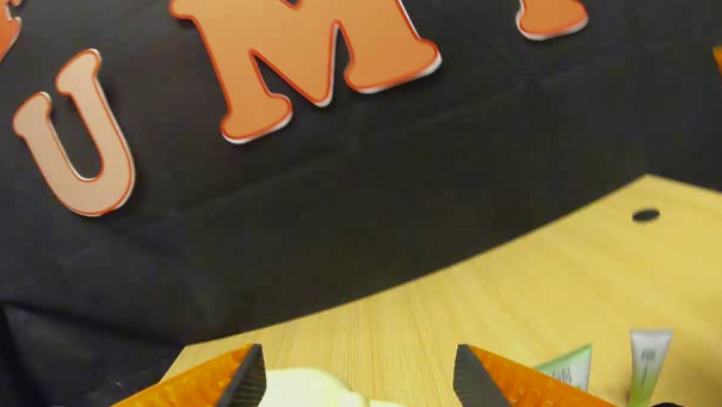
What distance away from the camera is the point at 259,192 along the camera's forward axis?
66.9 centimetres

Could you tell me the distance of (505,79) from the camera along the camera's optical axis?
64.1 centimetres

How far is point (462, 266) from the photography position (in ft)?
2.424

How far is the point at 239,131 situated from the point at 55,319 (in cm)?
74.4

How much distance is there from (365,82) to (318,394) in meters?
0.531

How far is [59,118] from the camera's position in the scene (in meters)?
0.575

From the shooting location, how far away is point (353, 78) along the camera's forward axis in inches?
24.09

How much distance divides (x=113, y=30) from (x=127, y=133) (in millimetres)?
231

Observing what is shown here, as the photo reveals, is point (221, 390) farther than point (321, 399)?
No

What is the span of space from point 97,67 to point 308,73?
1.361ft

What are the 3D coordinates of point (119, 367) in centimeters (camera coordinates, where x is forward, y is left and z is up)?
(77.4, 62.9, -49.9)

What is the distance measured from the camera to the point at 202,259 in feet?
2.312

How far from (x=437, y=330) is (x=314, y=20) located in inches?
24.26

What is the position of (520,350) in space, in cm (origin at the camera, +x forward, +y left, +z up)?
(45.2, -21.6, -22.8)

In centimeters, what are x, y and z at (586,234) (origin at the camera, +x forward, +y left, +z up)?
(63.7, -43.0, -7.2)

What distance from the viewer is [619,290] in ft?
1.490

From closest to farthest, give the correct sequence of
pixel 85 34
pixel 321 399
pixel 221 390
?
pixel 221 390 < pixel 321 399 < pixel 85 34

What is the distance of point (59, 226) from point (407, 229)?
2.462 ft

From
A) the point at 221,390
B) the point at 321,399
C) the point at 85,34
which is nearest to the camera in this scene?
the point at 221,390

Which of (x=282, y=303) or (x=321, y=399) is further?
(x=282, y=303)

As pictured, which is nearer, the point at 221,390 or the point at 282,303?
the point at 221,390

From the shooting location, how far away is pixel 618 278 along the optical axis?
0.477 meters

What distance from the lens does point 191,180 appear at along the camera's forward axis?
2.127 ft
